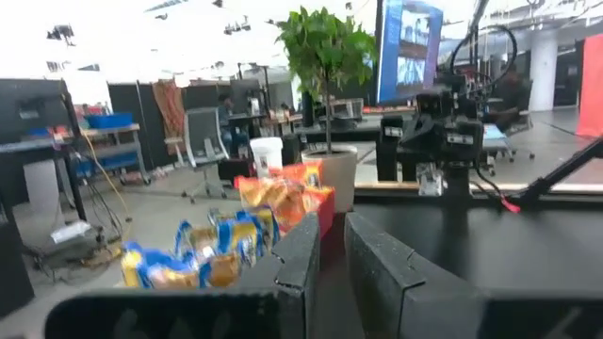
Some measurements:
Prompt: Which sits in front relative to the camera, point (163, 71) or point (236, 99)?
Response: point (236, 99)

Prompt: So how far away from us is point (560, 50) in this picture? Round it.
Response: about 4.5 m

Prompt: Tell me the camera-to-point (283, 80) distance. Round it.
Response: about 5.2 m

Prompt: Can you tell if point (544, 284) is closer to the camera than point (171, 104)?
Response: yep

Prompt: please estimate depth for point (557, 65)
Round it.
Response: about 4.6 m

